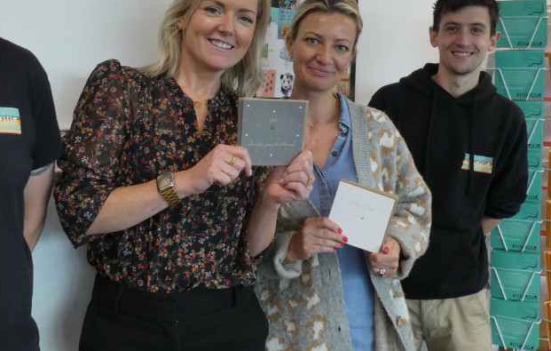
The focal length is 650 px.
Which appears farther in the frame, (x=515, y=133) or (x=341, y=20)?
(x=515, y=133)

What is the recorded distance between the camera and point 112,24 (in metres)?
1.88

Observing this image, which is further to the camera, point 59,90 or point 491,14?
point 491,14

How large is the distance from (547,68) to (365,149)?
1529 millimetres

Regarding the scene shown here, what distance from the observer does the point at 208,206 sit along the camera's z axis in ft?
5.36

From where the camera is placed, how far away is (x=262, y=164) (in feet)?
5.16

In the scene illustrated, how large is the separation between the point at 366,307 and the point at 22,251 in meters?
1.03

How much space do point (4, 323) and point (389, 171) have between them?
3.90ft

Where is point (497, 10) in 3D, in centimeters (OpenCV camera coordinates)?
(89, -67, 264)

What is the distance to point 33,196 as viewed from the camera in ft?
4.86

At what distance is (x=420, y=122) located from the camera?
2.56 m

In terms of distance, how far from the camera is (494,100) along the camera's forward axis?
2.66 metres

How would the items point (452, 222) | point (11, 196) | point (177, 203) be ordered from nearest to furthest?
1. point (11, 196)
2. point (177, 203)
3. point (452, 222)

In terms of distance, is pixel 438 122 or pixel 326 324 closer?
pixel 326 324

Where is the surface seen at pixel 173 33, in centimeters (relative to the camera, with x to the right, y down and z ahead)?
(-27, -38, 168)

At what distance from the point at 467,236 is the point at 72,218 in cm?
165

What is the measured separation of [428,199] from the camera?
2.09m

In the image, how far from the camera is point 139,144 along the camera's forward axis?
61.0 inches

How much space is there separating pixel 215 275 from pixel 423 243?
727 mm

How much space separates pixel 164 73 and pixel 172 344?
677mm

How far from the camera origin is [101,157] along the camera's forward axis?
4.79 ft

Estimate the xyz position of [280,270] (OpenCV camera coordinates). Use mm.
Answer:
(13, 261, 1813)

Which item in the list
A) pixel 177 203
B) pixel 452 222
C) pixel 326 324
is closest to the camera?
pixel 177 203
